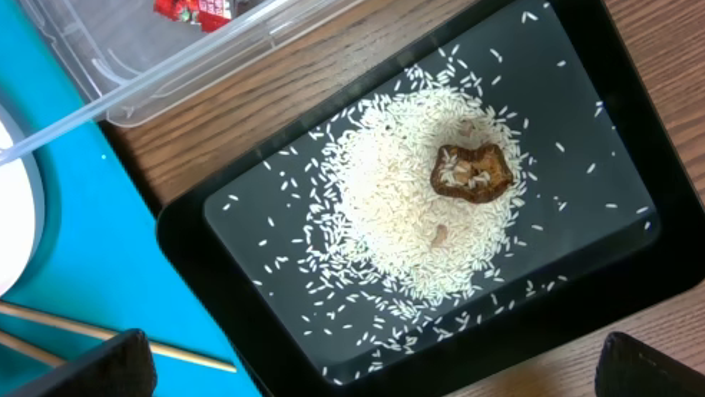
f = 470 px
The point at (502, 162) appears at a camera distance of 25.0 centimetres.
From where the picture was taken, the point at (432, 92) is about 26.6 centimetres away.
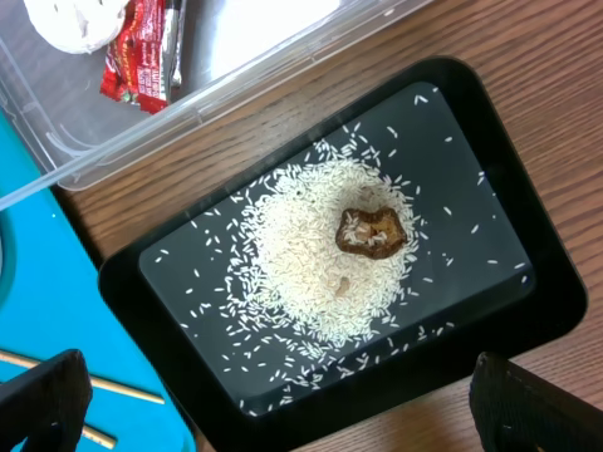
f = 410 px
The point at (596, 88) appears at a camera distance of 25.8 centimetres.
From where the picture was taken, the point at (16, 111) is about 27.9 centimetres away.
